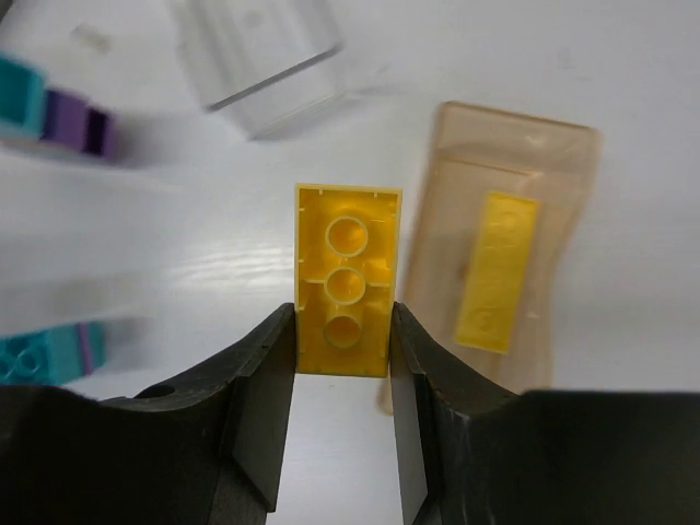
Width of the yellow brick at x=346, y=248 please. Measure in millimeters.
31 millimeters

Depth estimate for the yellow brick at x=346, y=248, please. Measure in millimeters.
134 millimeters

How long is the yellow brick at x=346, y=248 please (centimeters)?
6.1 centimeters

